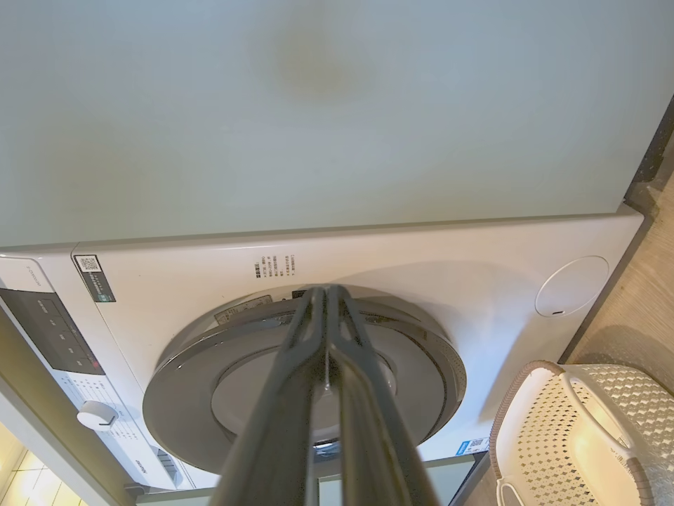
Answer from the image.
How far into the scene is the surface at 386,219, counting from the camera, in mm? about 372 mm
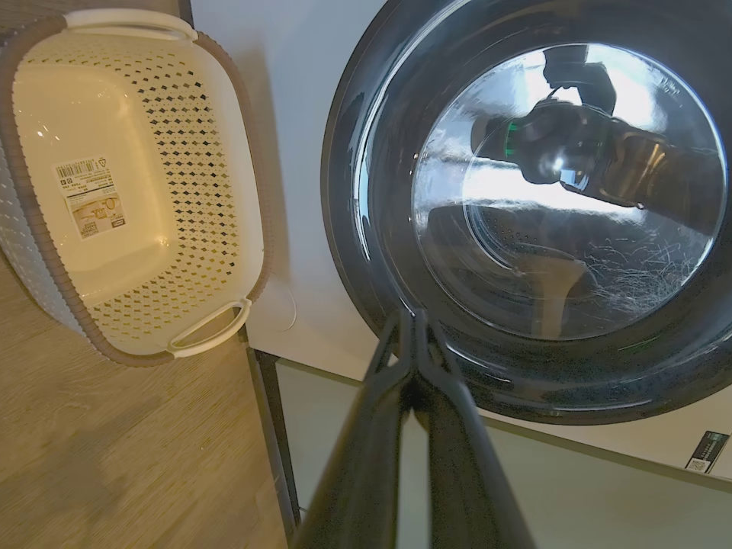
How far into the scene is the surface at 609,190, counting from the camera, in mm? about 348 mm
